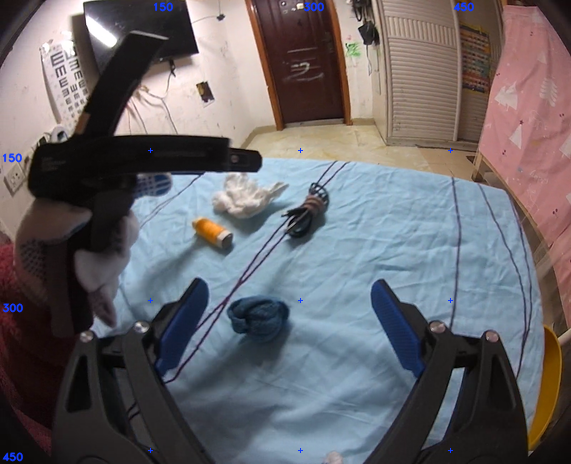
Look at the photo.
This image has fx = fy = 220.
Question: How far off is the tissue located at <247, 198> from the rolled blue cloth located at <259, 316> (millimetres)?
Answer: 143 mm.

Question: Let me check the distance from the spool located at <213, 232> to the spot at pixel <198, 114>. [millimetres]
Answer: 1677 mm.

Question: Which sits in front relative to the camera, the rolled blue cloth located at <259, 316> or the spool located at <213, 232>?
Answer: The rolled blue cloth.

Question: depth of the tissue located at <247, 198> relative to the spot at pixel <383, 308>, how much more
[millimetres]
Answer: 145 mm.

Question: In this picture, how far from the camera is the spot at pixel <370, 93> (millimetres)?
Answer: 2024 mm.

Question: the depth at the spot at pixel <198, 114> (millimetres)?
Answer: 1485 mm.

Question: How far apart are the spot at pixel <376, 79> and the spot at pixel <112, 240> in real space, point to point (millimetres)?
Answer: 2293 mm.

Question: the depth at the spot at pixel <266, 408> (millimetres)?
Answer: 102 mm.

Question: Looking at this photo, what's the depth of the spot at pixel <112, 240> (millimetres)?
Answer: 114 mm.

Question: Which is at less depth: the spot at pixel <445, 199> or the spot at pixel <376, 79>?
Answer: The spot at pixel <445, 199>.

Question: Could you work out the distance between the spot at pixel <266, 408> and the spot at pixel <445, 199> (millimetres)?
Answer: 257 mm.

